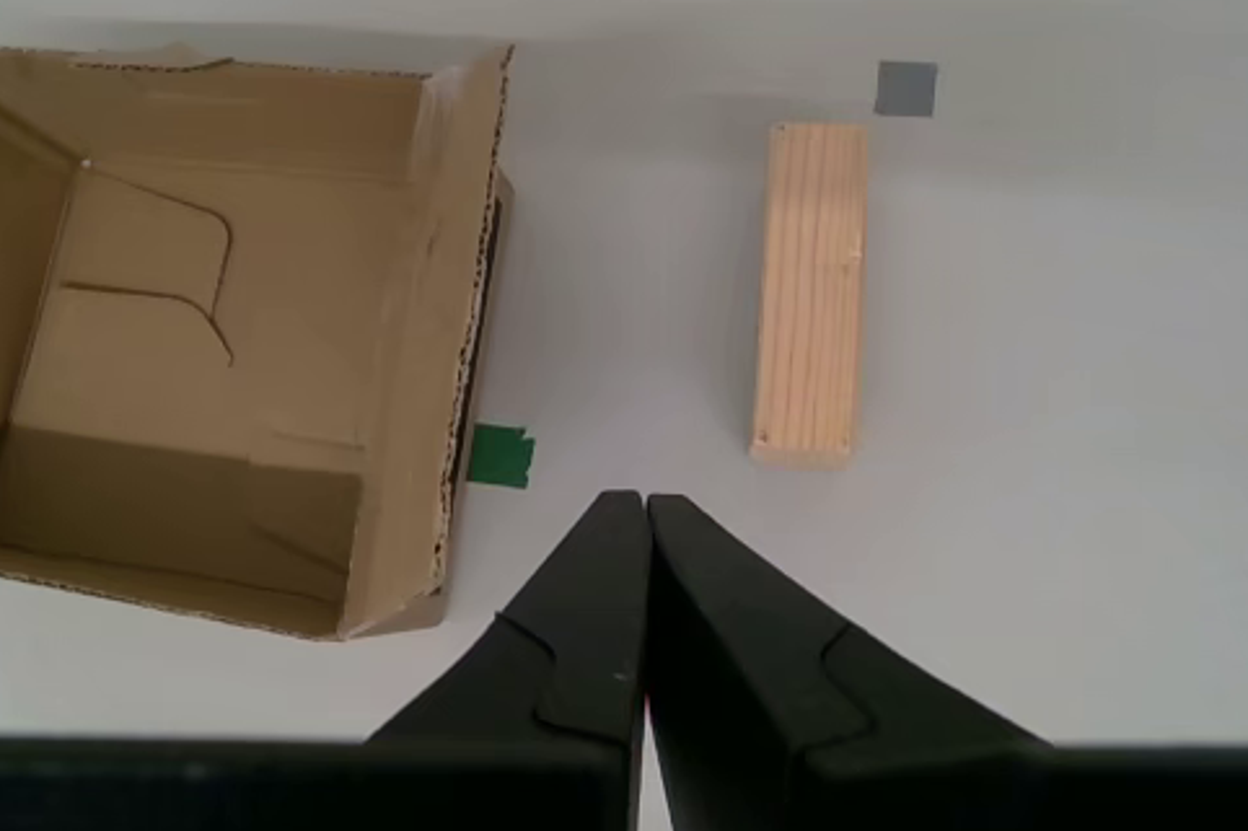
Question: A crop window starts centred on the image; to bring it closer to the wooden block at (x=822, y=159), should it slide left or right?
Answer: right

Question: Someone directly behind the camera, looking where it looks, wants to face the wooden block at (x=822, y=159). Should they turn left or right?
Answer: right

